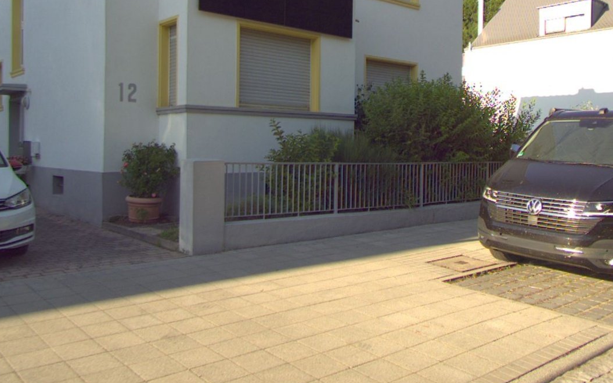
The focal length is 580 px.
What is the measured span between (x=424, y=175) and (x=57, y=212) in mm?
6988

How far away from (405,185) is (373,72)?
174 inches

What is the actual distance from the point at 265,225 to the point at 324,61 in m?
4.38

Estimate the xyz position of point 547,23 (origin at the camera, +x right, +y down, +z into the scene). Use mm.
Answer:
(13895, -9333, 32758)

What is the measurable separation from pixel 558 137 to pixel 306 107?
16.9 ft

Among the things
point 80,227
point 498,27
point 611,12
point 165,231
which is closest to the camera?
point 165,231

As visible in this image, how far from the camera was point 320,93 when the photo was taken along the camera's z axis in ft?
36.5

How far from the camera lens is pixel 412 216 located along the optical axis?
392 inches

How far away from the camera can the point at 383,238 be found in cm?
863

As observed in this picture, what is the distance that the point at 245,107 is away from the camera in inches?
390

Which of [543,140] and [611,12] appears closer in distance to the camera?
[543,140]

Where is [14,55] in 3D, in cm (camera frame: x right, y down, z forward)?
(-711, -319, 1377)

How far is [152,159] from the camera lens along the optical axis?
9.15m

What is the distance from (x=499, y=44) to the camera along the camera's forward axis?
34.6 m

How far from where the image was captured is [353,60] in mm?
11575

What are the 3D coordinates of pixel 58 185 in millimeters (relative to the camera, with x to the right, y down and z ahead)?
(-4987, -115, 11561)

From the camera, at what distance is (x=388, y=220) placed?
954cm

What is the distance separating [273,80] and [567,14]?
27.4 m

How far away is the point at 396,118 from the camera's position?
9.98m

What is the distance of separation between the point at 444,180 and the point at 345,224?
2.75 m

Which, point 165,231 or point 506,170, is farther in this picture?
point 165,231

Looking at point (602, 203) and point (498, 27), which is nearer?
point (602, 203)

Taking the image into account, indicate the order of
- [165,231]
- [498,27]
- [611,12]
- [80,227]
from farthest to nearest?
[498,27] → [611,12] → [80,227] → [165,231]
